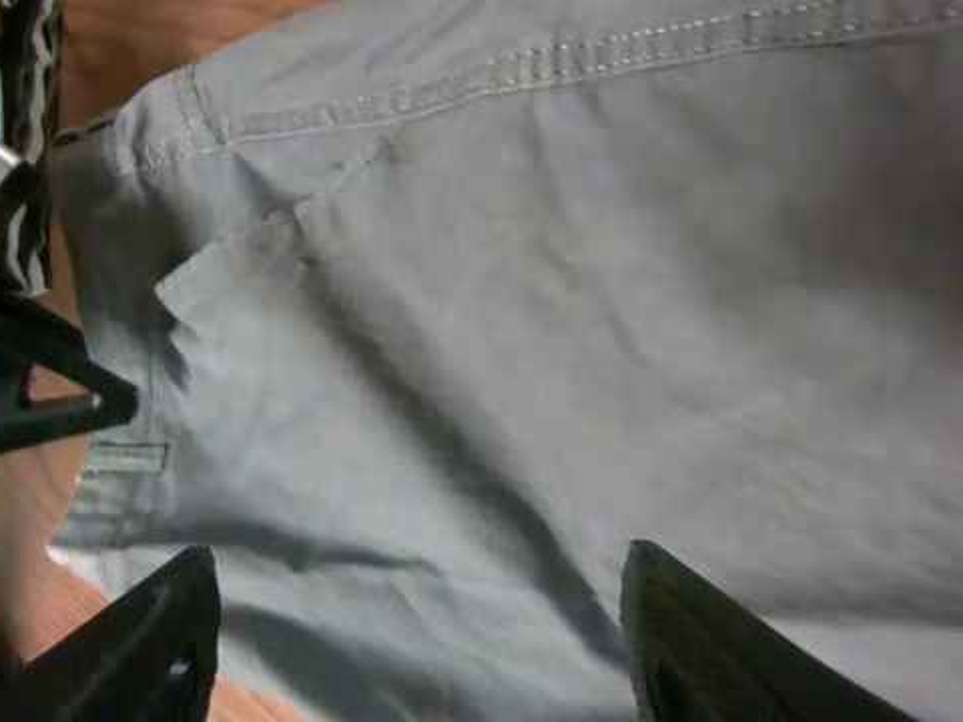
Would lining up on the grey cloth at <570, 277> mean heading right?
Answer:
Yes
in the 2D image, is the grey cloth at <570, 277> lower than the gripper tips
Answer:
No
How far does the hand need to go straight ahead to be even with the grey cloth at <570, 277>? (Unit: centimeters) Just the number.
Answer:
12
